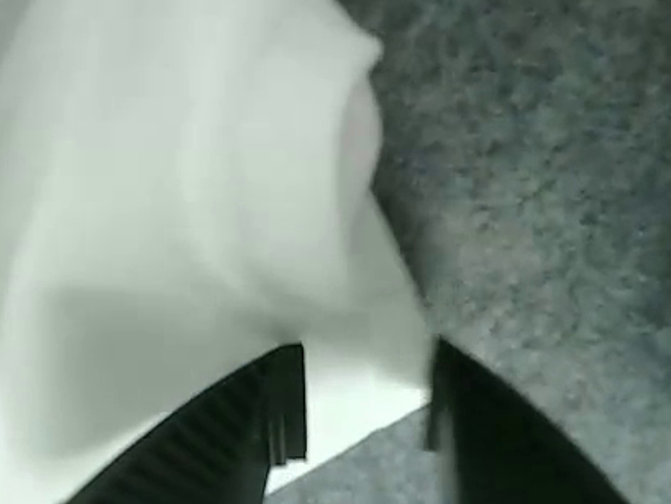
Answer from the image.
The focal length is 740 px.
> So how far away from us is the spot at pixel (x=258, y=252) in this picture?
11.4 centimetres, roughly.
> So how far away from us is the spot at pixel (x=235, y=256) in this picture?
11.5 centimetres, roughly.
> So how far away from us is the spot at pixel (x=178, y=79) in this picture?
10.3 centimetres, roughly.
